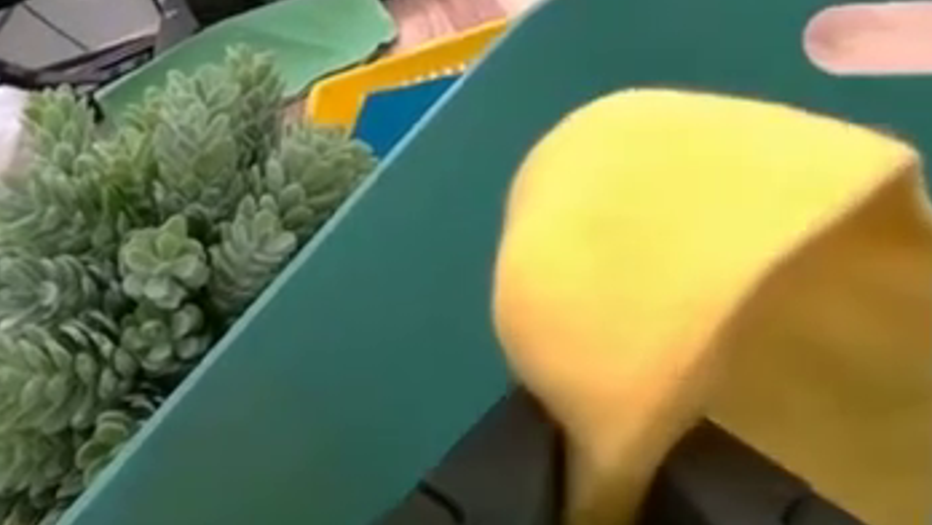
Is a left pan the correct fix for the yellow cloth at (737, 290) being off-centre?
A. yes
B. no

B

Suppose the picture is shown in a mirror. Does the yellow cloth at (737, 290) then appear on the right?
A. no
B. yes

A

